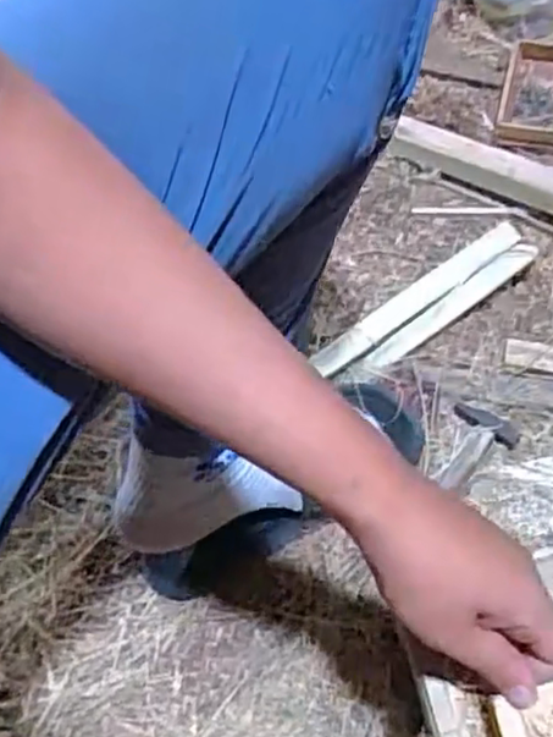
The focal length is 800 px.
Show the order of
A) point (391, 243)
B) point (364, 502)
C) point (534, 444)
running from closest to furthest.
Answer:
point (364, 502) → point (534, 444) → point (391, 243)

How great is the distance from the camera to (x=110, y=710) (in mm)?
701

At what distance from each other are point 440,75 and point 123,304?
722 millimetres

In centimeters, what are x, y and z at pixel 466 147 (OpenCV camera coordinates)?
(22.0, -25.5, 90.0)

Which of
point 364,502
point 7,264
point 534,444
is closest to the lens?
point 7,264

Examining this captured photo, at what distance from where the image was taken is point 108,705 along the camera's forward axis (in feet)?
2.305

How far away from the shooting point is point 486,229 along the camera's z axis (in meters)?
0.859

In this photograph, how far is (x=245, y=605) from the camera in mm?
743

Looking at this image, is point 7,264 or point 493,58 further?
point 493,58

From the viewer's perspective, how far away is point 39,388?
396 millimetres

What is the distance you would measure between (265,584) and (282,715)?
0.118m

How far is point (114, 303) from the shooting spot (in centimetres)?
34.1

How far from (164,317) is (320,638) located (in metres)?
0.435

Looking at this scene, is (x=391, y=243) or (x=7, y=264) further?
(x=391, y=243)

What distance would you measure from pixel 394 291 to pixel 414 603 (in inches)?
20.35

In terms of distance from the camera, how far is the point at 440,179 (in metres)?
0.896

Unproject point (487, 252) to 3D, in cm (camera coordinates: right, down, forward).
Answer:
(22.9, -12.6, 84.6)

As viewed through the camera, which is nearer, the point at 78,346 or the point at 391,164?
the point at 78,346

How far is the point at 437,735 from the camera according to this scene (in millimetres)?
448

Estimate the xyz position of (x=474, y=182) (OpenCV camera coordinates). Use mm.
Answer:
(225, -211, 888)

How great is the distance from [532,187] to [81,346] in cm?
66.4

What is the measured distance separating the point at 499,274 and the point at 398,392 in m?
0.175

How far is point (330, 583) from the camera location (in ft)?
2.373
